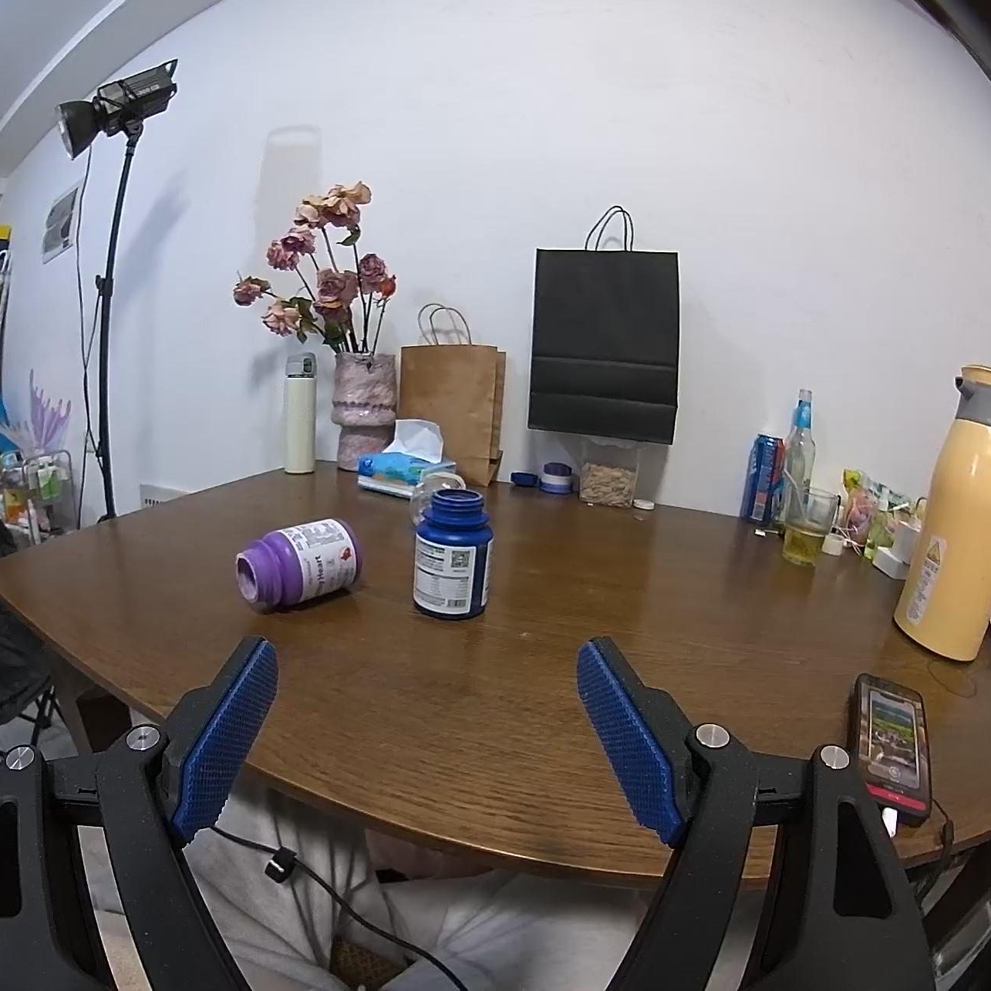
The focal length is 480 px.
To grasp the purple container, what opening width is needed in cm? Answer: It measures about 6.4 centimeters.
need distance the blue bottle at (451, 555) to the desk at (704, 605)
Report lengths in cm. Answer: Somewhere around 26.9 centimeters.
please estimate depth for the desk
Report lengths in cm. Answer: It's 41.1 centimeters away.
